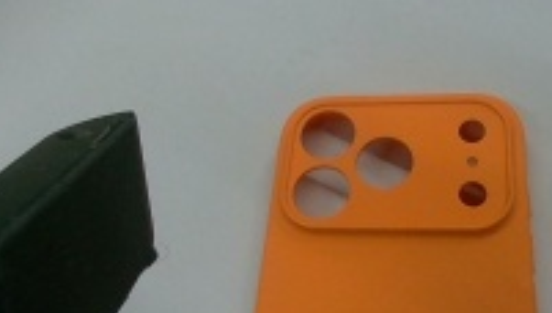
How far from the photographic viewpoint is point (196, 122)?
21.6 cm

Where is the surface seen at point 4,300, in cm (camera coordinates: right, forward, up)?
(-2.8, 6.7, -1.5)

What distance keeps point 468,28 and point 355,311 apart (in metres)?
0.108

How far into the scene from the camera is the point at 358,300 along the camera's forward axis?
6.34 inches

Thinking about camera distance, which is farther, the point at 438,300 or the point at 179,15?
the point at 179,15

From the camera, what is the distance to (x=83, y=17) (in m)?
0.257

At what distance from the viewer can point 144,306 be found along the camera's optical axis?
0.618 ft

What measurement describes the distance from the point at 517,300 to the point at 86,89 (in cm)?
17.2

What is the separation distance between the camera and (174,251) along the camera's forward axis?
19.5 centimetres

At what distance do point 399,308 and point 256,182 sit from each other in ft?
0.214

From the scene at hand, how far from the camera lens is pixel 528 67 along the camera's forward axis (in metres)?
0.190

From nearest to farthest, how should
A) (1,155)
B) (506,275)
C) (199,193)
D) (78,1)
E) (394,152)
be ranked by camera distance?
(506,275), (394,152), (199,193), (1,155), (78,1)

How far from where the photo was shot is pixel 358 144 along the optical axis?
18.1cm

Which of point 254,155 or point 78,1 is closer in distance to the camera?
point 254,155

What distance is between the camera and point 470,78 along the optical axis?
0.194 m

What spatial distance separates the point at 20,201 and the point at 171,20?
0.591ft

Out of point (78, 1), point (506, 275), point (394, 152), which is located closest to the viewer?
point (506, 275)

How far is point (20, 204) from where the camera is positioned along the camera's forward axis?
7.3 cm

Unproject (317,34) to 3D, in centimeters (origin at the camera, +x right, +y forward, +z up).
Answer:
(1.6, 22.1, 4.5)

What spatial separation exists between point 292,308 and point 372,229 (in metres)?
0.031

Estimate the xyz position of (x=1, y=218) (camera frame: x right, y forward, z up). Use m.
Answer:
(-0.030, 0.071, -0.007)

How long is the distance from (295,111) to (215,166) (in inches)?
1.32

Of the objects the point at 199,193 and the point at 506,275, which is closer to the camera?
the point at 506,275
